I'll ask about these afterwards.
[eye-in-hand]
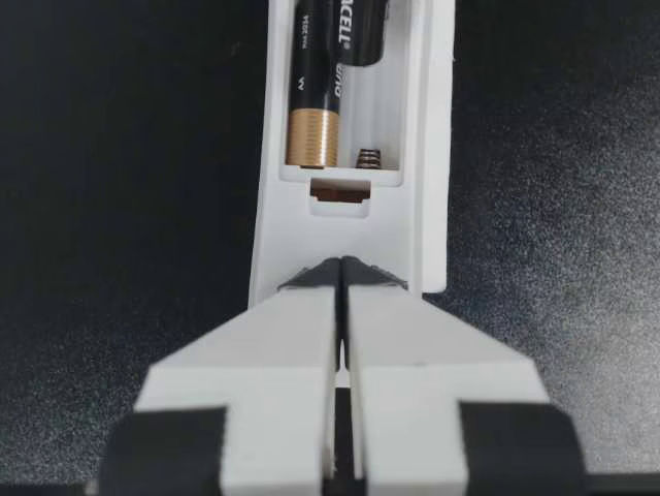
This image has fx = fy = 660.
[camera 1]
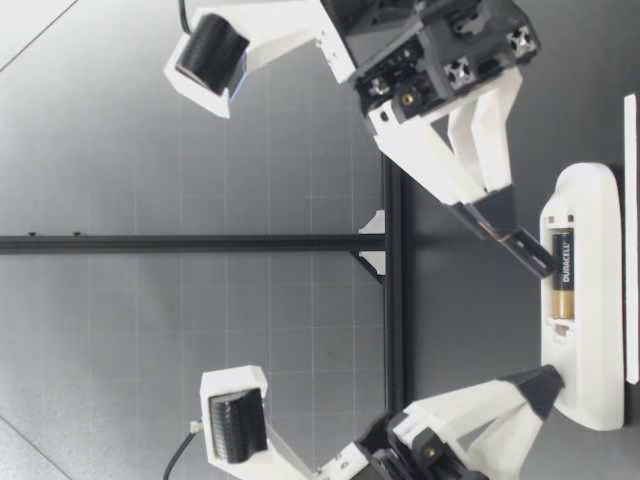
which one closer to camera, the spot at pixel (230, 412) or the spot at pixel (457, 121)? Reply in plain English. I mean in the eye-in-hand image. It looks like the spot at pixel (230, 412) is nearer.
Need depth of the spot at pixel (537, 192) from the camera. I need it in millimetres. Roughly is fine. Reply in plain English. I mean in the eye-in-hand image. I'd say 189 mm.
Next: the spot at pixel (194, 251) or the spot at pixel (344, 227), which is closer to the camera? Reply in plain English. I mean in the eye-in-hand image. Pretty sure it's the spot at pixel (344, 227).
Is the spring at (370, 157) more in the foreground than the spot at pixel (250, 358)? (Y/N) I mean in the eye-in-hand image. N.
